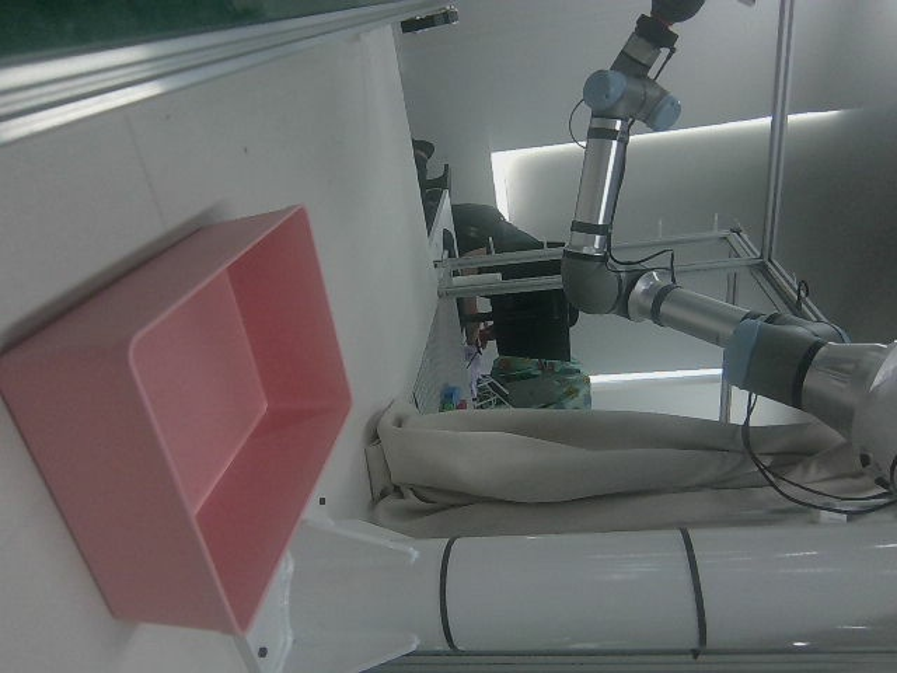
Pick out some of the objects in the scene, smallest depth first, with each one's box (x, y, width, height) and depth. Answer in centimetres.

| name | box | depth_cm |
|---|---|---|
| pink plastic box | [0, 208, 350, 424] | 58.2 |
| beige curtain | [369, 404, 508, 133] | 106.0 |
| metal frame | [437, 0, 390, 422] | 160.6 |

